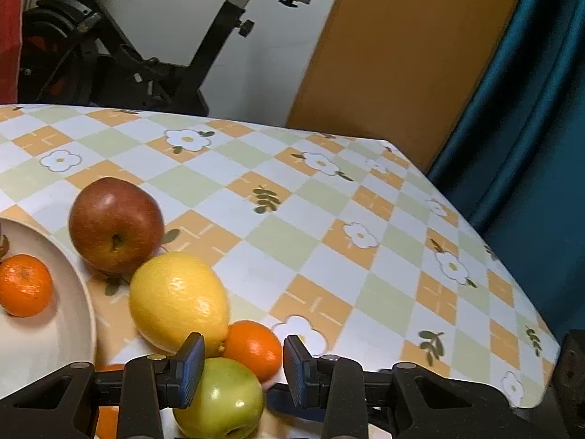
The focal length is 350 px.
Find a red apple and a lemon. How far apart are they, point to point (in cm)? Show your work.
Red apple: at (115, 223), depth: about 20.0 cm
Lemon: at (177, 297), depth: about 18.0 cm
Difference in the image plane: about 6.0 cm
Depth difference = 20.0 - 18.0 = 2.0 cm
Distance = sqrt(difference in the image plane^2 + depth difference^2) = sqrt(6.0^2 + 2.0^2) = 6.3 cm
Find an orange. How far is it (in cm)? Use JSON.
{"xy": [22, 284], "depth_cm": 17.0}
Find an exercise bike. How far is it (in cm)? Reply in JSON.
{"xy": [63, 67], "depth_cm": 90.9}
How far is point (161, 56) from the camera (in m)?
1.127
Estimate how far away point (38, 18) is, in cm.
77.8
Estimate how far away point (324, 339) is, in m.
0.249
